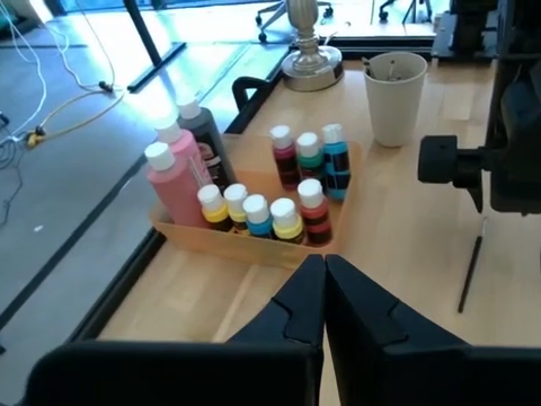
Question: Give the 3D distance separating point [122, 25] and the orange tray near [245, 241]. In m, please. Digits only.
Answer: 4.17

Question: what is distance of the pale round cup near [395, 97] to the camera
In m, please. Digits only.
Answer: 0.50

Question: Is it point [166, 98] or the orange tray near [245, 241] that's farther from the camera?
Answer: point [166, 98]

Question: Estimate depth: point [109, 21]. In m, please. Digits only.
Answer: 3.98

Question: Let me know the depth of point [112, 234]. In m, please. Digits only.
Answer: 1.81

